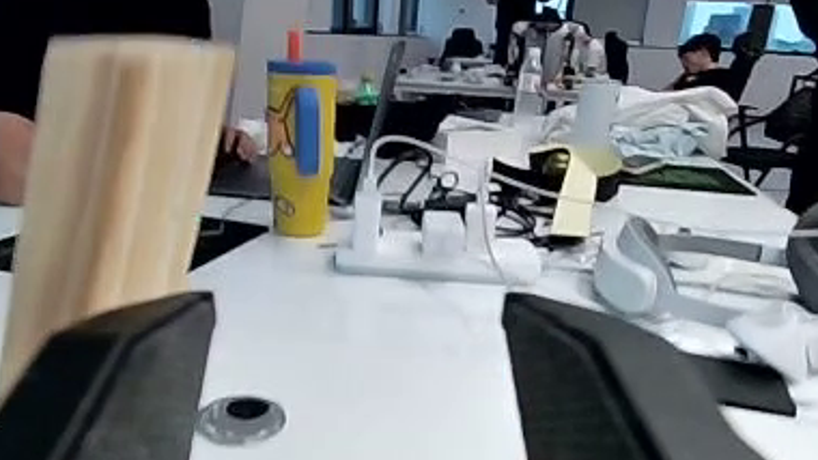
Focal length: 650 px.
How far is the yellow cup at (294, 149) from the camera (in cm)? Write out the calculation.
Actual size ≈ 7.6 cm
Edges: (270, 149), (332, 149)
Size in pixels = 332 - 270 = 62 px
Distance = focal length × actual size / size in pixels = 650 × 7.6 / 62 = 79.7 cm
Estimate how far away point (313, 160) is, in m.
0.780
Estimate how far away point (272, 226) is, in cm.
85.5
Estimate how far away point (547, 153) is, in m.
1.131
